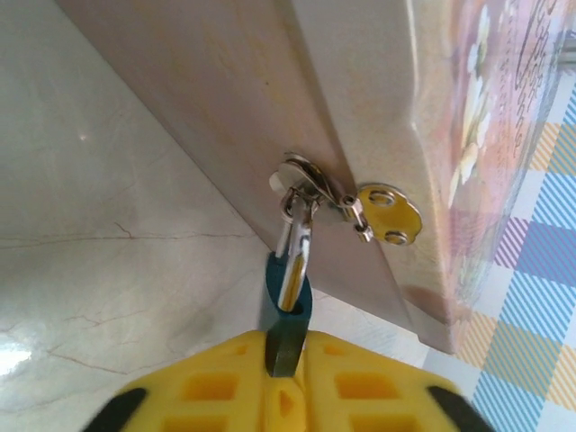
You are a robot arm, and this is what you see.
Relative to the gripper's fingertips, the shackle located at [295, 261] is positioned 0 inches to the right, 1 inch up and 0 inches back.
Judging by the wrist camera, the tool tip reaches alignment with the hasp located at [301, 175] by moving up.
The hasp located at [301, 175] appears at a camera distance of 3 inches.
